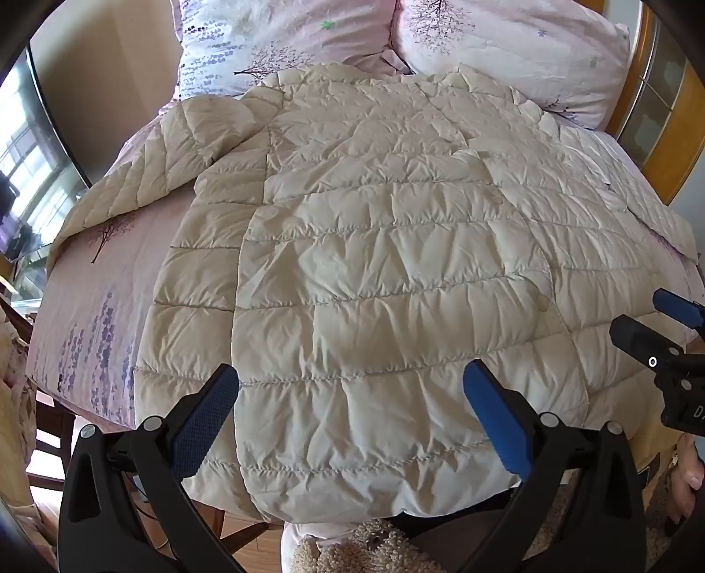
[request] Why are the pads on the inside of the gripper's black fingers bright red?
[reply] The pads on the gripper's fingers are blue, not red.
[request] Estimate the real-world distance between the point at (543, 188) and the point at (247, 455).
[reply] 12.0 inches
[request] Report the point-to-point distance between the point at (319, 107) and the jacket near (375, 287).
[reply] 10.2 inches
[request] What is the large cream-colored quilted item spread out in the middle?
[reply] A puffer jacket
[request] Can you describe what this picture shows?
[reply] A cream quilted jacket lies spread out on a bed with pink floral bedding and pillows, with two black grippers with blue pads in front of it.
